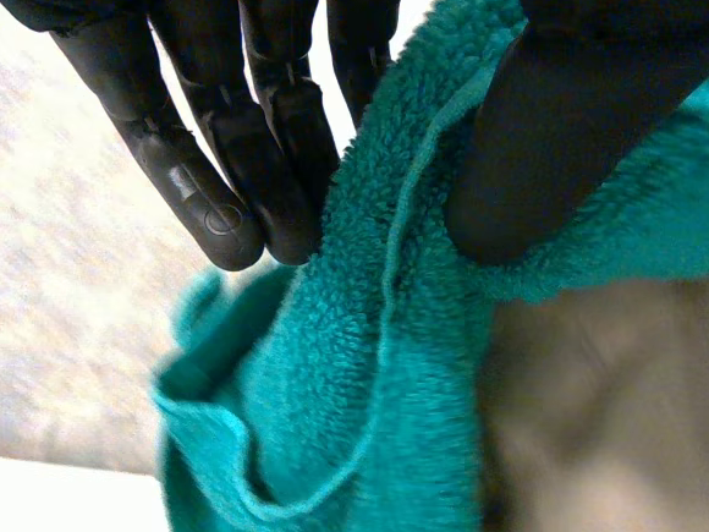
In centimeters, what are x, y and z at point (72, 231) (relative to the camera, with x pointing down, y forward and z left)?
(-3.0, 41.1, 24.5)

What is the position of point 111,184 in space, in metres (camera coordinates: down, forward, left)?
(-0.073, 0.423, 0.216)

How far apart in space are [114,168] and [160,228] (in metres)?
0.065

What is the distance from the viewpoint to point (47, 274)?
1.328 feet

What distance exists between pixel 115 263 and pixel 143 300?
0.137ft

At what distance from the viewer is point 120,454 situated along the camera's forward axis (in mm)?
442

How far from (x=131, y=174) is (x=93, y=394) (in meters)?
0.203

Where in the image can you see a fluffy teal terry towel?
[360, 435]

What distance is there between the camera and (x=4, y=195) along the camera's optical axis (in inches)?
15.21

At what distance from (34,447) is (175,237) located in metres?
0.218

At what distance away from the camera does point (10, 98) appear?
38.3cm

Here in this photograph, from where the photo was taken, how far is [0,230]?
387mm

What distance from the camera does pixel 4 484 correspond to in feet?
1.210

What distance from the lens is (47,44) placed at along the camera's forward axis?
1.286 ft

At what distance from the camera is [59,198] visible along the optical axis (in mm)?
404
